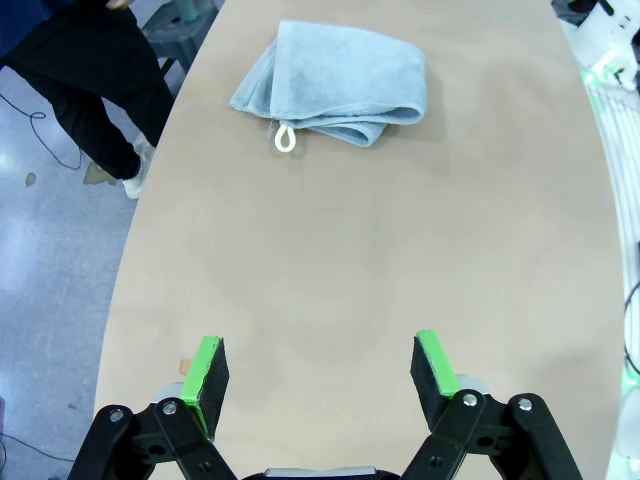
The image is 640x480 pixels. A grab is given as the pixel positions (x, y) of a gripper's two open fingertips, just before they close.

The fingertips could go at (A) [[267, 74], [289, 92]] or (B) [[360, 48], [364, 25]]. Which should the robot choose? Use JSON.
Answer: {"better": "B", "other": "slips"}

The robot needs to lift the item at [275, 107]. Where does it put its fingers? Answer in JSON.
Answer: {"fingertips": [[265, 70], [289, 72]]}

